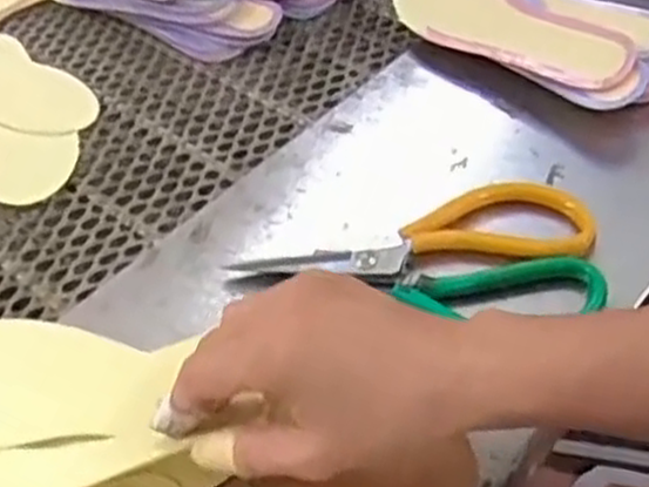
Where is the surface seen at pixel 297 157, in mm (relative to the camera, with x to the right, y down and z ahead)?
(-16, -53, 545)

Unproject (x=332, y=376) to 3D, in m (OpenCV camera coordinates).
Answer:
(0.004, 0.049, 0.342)

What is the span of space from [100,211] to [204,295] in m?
0.129

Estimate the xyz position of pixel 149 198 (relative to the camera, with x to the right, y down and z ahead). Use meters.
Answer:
(-0.108, -0.029, 0.573)

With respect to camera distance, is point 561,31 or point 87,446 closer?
point 87,446

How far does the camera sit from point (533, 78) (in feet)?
1.744

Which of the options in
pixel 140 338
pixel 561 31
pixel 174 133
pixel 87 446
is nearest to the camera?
pixel 87 446

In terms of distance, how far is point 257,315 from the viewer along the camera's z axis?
0.352m

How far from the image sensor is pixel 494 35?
54.8 centimetres

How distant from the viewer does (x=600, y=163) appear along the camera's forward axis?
0.514 meters

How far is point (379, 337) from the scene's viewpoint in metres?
0.344

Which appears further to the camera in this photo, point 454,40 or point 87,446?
point 454,40

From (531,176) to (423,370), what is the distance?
20.4cm

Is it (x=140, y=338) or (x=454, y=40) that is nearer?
(x=140, y=338)

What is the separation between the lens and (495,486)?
1.278 feet

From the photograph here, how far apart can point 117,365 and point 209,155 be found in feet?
0.624

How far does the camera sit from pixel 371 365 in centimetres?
34.1

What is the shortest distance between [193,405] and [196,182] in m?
0.231

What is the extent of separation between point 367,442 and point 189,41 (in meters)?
0.411

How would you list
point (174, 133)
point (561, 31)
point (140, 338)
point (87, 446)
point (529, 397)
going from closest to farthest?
point (529, 397), point (87, 446), point (140, 338), point (561, 31), point (174, 133)

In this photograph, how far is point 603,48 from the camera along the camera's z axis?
50.7 centimetres

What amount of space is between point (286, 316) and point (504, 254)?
0.535 ft

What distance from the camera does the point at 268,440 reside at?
1.169ft
